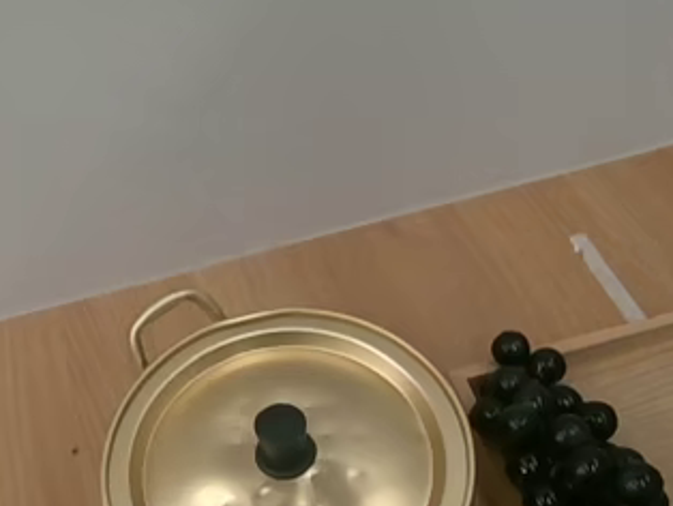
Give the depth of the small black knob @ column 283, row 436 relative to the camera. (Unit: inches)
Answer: 13.7 in
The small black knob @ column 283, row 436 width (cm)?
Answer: 2.5 cm
